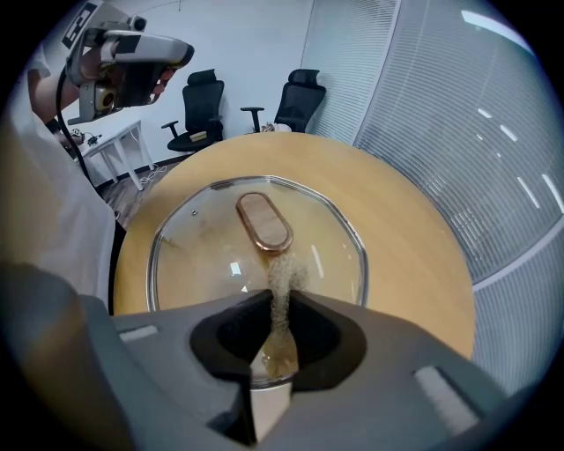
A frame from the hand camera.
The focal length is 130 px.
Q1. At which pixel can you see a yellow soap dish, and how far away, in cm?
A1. I can't find the yellow soap dish in this picture.

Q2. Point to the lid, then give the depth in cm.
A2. x=203, y=255, 15.9 centimetres

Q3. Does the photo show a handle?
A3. yep

